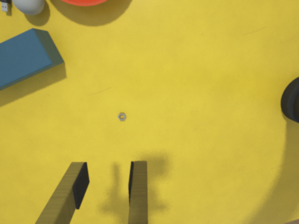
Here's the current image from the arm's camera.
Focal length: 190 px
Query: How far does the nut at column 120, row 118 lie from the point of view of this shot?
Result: Its depth is about 349mm.
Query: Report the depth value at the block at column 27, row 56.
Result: Somewhere near 269mm.
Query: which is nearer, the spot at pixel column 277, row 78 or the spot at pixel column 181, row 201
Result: Pretty sure it's the spot at pixel column 277, row 78.
